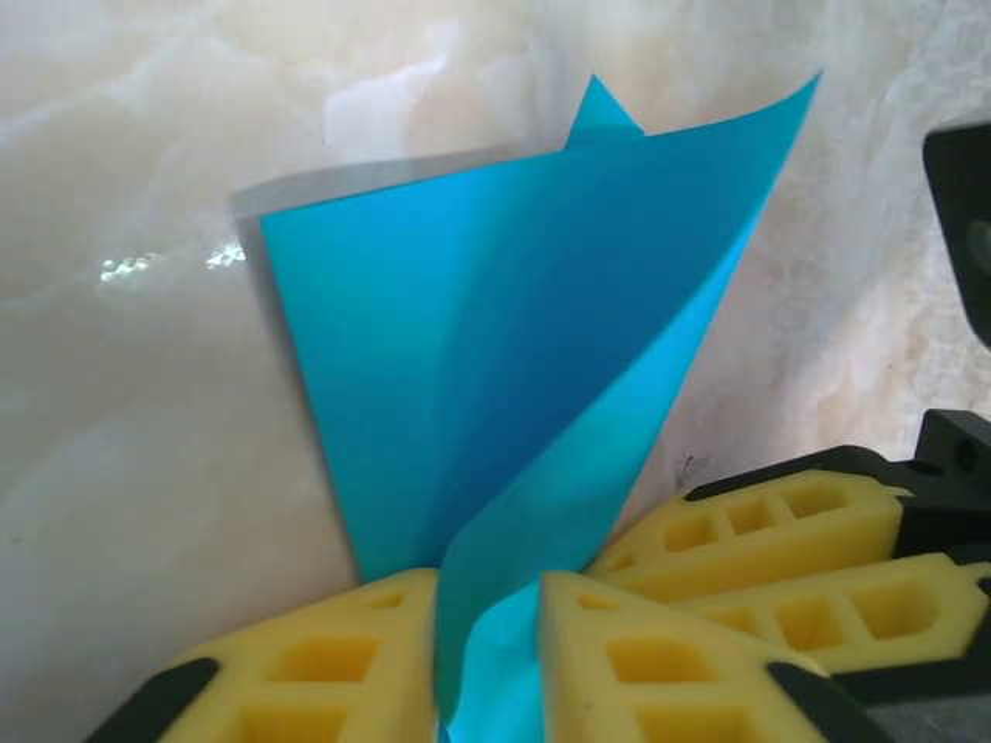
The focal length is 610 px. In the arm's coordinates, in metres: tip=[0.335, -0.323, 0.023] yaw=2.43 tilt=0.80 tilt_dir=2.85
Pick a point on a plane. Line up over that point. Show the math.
Plane: pixel (511, 356)
Going straight down, the gripper lands at: (459, 581)
Gap right in the image ≈ 0.003 m
Gap up in the image ≈ 0.037 m
Image right, in the arm's axes = (cos(yaw), sin(yaw)) = (cos(2.43), sin(2.43)) = (-0.757, 0.653)
Image up, in the arm's axes = (-sin(yaw), cos(yaw)) = (-0.653, -0.757)
Move = gap right × image right + gap up × image up = 0.003 × (-0.757, 0.653) + 0.037 × (-0.653, -0.757) = (-0.026, -0.026) m
Goal = tip + move = (0.335, -0.323) + (-0.026, -0.026) = (0.309, -0.349) m
Length of the move = √((-0.026)² + (-0.026)²) = 0.037 m
Lined up before moving (within 0.02 m)? 0.037 ≥ 0.02, so no
